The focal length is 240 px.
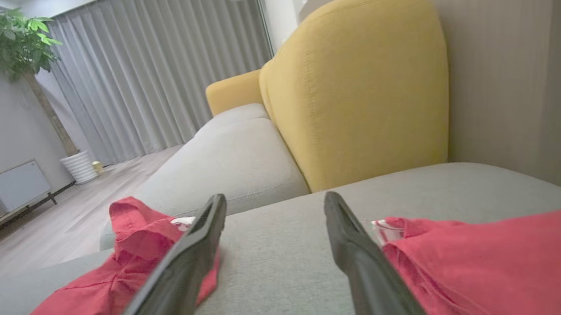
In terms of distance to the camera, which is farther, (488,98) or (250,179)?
(250,179)

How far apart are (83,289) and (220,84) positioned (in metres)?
2.758

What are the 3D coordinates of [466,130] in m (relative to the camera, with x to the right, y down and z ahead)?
(0.376, -0.055, 0.505)

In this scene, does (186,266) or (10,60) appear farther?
(10,60)

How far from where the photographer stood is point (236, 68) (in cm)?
352.4

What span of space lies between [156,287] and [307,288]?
0.190m

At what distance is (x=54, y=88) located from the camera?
10.341 feet

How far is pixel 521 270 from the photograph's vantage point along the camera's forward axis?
15.3 cm

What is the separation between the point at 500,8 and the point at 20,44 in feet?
12.383

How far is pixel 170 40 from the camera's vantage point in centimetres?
332.8

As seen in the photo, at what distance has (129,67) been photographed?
3.356 m

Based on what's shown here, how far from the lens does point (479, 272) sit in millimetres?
154

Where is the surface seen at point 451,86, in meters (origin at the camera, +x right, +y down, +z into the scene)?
(0.348, -0.145, 0.515)

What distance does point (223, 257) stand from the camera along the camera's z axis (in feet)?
0.955

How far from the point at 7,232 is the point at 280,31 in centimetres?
298.4

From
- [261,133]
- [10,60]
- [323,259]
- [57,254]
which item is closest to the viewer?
[323,259]

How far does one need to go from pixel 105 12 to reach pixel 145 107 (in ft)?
4.071

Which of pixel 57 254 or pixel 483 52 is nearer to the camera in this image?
pixel 483 52

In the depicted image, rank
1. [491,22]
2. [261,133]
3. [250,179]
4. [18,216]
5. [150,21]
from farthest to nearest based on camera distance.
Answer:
[150,21]
[18,216]
[261,133]
[250,179]
[491,22]

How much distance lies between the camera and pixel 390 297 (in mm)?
59

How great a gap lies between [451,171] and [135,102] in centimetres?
393.2

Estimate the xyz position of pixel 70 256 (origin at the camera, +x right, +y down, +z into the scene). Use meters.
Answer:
(-1.114, 0.525, 1.184)

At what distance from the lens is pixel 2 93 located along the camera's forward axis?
7.859ft
